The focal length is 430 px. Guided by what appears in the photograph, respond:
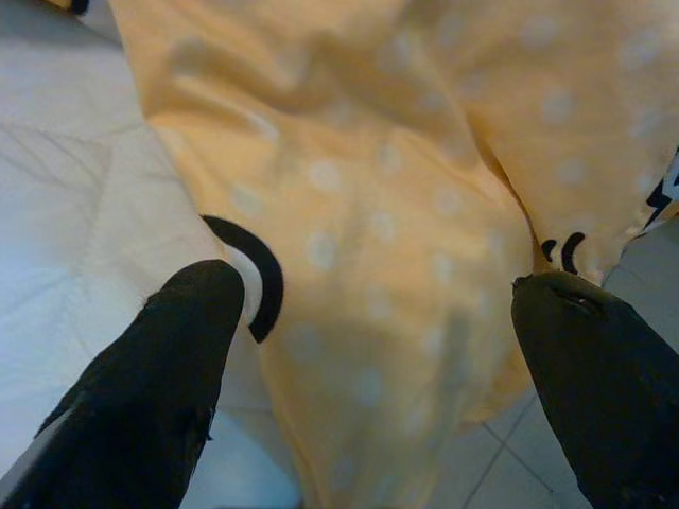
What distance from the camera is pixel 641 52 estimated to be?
13.4 centimetres

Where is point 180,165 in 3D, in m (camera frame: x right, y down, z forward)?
(-0.046, -0.025, 0.122)

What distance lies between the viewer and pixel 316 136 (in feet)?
0.453

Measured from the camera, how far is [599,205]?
17.3cm

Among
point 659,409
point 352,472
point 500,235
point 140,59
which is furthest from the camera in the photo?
point 500,235

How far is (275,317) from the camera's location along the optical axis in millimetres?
127

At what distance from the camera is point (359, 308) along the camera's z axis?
136 millimetres

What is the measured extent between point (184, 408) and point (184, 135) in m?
0.082

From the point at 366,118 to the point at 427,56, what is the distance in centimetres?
2.6

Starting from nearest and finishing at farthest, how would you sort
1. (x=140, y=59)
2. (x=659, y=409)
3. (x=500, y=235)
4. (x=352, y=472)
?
(x=659, y=409)
(x=140, y=59)
(x=352, y=472)
(x=500, y=235)

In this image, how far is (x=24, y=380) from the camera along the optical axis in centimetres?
12.3

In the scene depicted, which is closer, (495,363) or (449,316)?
(449,316)

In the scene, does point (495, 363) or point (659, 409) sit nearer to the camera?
point (659, 409)

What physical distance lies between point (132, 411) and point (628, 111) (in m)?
0.168

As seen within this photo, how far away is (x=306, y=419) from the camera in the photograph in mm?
130

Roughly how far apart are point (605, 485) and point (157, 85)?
0.132m

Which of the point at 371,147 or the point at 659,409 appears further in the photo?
the point at 371,147

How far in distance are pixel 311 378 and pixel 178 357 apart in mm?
68

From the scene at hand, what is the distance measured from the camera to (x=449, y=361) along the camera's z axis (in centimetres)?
15.3

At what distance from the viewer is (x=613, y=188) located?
16.7 cm

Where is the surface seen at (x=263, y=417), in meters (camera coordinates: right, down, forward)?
(-0.024, 0.049, 0.130)

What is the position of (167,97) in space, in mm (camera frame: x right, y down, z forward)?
(-48, -43, 118)

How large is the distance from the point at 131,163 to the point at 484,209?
13.5 centimetres
